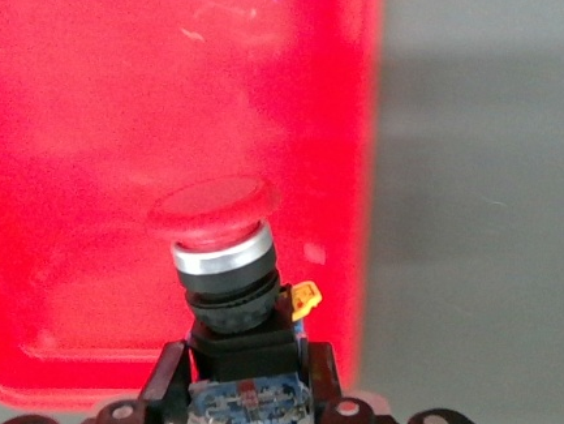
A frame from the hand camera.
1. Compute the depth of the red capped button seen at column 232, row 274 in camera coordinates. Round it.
Estimated at 15 cm.
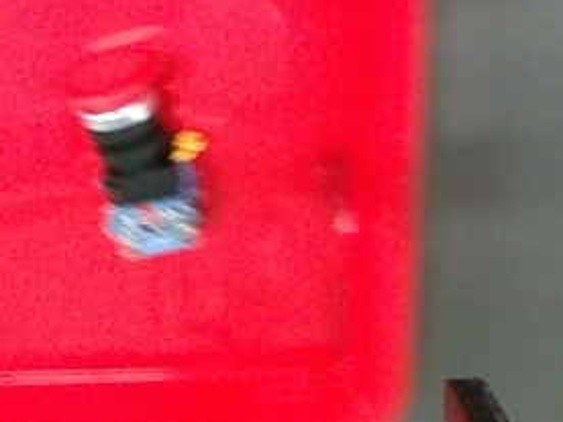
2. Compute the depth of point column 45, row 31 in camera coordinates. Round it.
Estimated at 31 cm.
